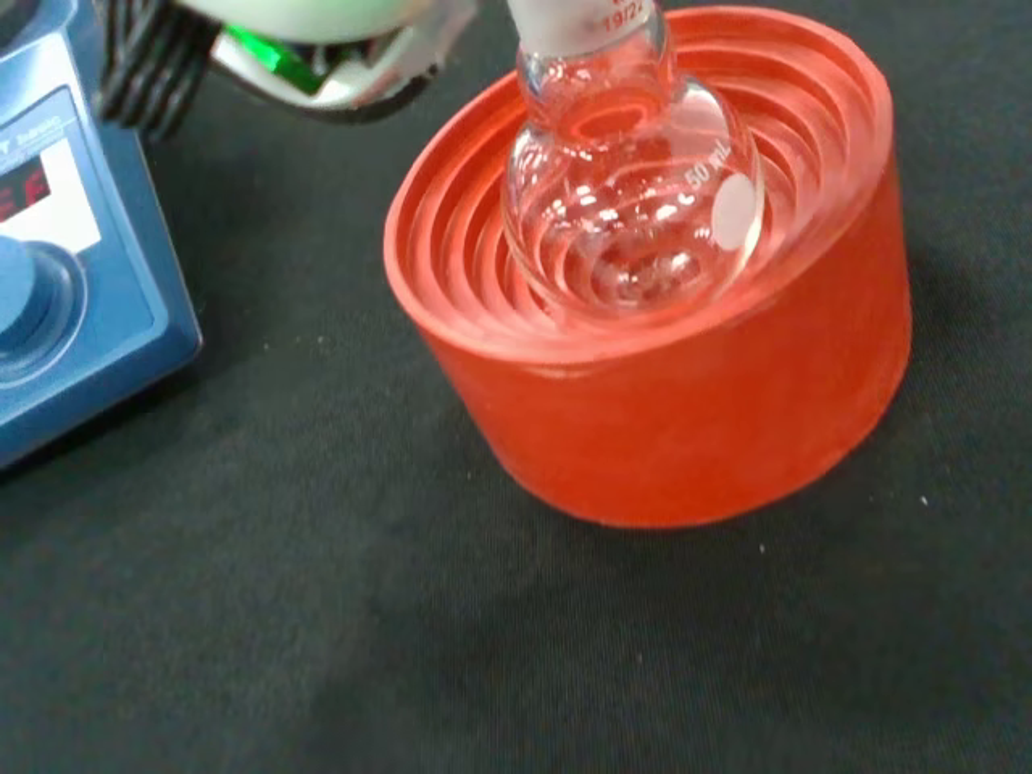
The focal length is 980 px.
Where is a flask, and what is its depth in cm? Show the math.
Pixel: (632, 186)
Opposite edges: (508, 159), (760, 159)
Size in the image = 760 - 508 = 252 px
Physical size ≈ 4.5 cm
Depth = focal length × physical size / size in the image = 980 × 4.5 / 252 = 17.5 cm
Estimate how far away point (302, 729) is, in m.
0.186
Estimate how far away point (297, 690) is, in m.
0.192
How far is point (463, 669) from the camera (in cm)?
18.2
